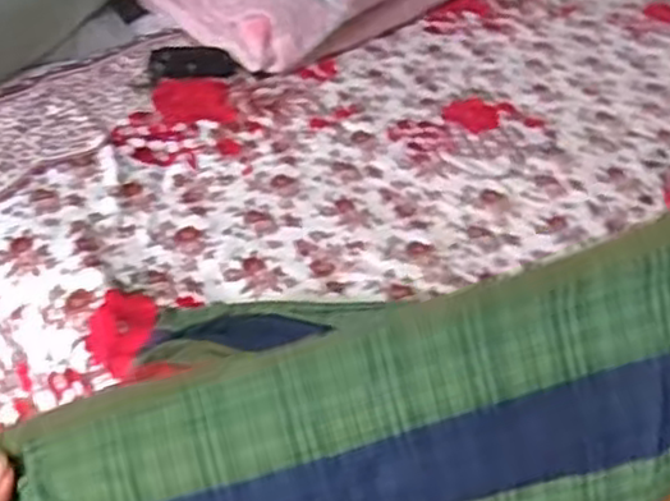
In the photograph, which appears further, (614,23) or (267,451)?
(614,23)

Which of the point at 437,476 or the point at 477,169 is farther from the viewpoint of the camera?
the point at 477,169

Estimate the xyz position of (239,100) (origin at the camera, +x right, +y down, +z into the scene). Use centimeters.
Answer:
(-12.0, -18.8, 108.9)

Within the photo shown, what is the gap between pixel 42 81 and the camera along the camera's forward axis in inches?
41.52

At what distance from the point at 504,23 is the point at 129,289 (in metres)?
0.890

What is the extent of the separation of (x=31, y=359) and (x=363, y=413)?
19.25 inches

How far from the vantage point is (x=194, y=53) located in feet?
3.742

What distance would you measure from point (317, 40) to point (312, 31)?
0.013 m

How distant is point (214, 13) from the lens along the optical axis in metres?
1.183

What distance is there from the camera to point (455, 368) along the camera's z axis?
1.207 feet

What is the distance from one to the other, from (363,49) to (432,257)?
51.4cm

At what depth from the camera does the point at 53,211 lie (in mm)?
846

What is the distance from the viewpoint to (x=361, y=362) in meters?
0.364

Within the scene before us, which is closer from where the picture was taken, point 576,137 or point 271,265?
point 271,265

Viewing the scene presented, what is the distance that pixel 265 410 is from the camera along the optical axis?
0.359 m

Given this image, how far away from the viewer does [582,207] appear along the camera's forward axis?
100.6 cm

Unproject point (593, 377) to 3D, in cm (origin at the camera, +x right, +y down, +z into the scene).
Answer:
(10.8, 5.4, 37.8)

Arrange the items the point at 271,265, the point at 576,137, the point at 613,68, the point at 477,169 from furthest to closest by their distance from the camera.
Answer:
the point at 613,68 → the point at 576,137 → the point at 477,169 → the point at 271,265

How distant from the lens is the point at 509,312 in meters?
0.369

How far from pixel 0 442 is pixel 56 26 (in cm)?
87.7

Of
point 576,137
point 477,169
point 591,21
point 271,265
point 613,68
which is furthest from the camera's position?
point 591,21

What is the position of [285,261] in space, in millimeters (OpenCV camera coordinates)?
(-48, 11, 842)

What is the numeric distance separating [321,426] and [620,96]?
100.9 centimetres
